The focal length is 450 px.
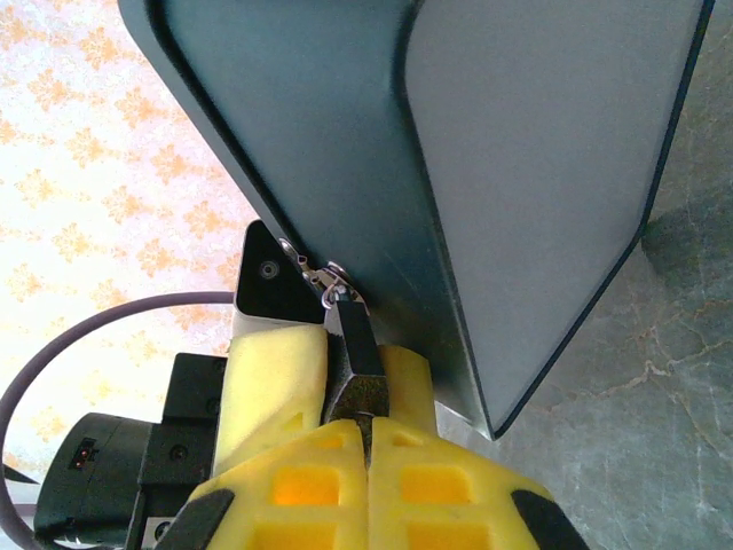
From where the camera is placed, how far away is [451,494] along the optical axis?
0.07 meters

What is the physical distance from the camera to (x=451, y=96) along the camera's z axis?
2.51 inches

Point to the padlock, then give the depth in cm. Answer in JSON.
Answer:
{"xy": [361, 339], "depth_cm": 9.4}

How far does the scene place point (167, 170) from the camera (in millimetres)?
656

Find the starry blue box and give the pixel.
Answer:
(515, 172)

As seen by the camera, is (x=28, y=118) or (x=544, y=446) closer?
(x=544, y=446)

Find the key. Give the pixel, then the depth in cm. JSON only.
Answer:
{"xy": [363, 399], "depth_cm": 8.7}

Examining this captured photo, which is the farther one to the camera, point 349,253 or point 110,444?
point 110,444

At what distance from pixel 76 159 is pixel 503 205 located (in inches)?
28.87

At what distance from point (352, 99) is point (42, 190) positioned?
2.481ft

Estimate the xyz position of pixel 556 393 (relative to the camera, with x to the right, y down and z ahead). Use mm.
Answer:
(105, 70, 254)

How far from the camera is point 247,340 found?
10.8 centimetres

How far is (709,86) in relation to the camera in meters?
0.18

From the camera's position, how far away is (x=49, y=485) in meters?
0.19

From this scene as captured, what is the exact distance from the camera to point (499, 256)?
9.7 centimetres

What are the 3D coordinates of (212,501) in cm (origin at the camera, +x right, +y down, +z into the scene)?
(-2.2, 3.2, 6.1)

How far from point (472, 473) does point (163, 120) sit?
70.9 cm

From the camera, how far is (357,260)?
0.11m

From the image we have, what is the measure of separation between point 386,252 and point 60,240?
727mm

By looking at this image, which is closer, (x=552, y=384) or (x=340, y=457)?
(x=340, y=457)
